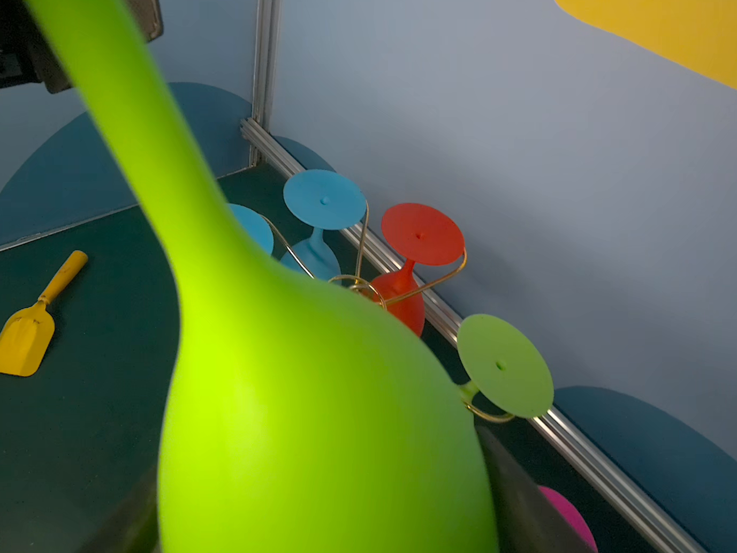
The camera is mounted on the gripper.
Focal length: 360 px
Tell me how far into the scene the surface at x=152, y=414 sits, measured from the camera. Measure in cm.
Roughly 48.7 centimetres from the viewpoint.
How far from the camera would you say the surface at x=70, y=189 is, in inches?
It's 24.8 inches away.
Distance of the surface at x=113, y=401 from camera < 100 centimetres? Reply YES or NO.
YES.
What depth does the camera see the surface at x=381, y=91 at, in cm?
Maybe 62.4 centimetres.
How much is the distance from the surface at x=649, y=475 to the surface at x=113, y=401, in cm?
Best guess: 74.9 centimetres.
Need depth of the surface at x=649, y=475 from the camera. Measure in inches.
The camera is 22.3 inches from the surface at x=649, y=475.
